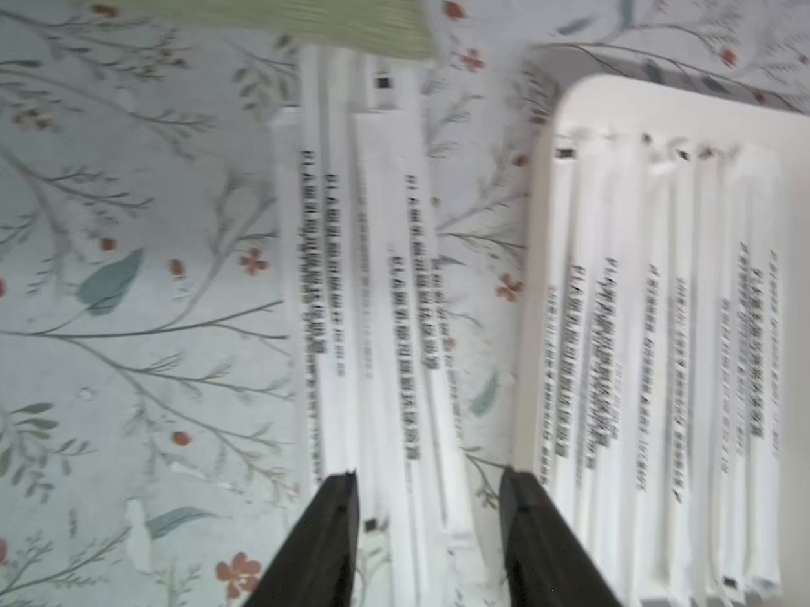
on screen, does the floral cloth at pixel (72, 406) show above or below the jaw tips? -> above
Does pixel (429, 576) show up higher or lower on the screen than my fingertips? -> lower
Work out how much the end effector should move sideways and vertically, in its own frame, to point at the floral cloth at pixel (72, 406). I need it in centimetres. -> 15.5 centimeters left, then 4.9 centimeters down
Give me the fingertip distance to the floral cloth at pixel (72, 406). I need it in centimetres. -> around 17.8 centimeters
